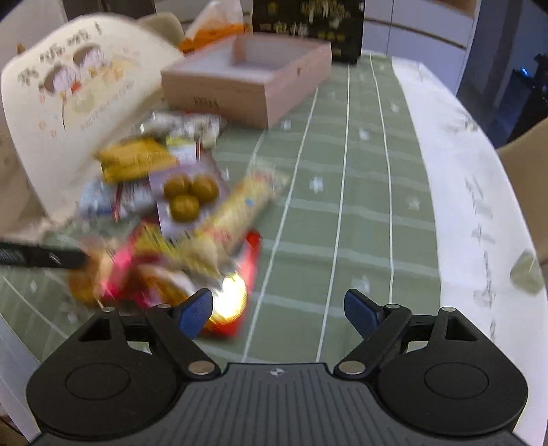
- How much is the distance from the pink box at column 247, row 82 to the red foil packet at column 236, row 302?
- 23.9 centimeters
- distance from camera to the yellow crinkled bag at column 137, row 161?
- 22.7 centimeters
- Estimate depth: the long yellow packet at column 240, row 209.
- 21.0 centimeters
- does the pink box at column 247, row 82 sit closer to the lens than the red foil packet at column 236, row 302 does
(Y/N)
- N
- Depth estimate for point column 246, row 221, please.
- 21.0 centimeters
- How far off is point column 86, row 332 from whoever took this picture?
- 6.3 centimeters
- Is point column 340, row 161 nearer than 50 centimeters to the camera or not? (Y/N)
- Y
